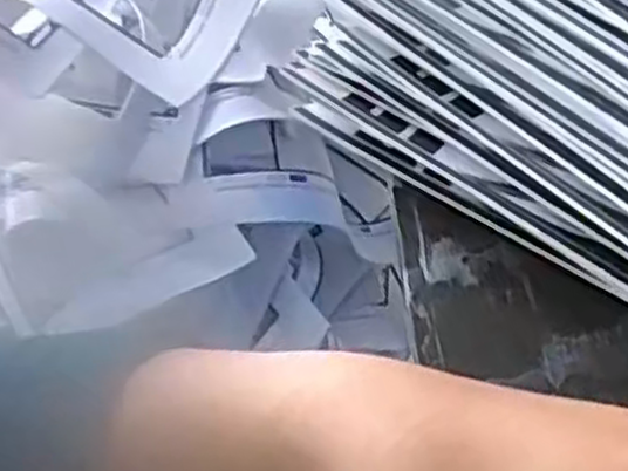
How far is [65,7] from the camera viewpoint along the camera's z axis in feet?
1.88

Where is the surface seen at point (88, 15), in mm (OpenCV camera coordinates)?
(-131, -133, 572)

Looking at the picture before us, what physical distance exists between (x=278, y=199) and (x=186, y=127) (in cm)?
6.8

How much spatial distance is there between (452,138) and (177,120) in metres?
0.23

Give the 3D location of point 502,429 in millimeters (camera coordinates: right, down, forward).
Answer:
(45, 46, 217)

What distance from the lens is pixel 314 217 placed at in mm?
545

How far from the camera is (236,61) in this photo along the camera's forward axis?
1.880 ft

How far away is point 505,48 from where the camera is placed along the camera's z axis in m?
0.33

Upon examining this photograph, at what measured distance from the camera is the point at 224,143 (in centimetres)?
56.4

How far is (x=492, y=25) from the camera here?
1.082ft

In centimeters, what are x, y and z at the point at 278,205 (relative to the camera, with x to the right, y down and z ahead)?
(-1.8, -1.8, 53.2)

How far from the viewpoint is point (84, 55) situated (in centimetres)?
55.3

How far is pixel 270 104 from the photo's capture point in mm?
558

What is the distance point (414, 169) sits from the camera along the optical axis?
36.7 cm

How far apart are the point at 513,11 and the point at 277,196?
0.786 feet

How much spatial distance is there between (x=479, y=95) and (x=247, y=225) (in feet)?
0.71
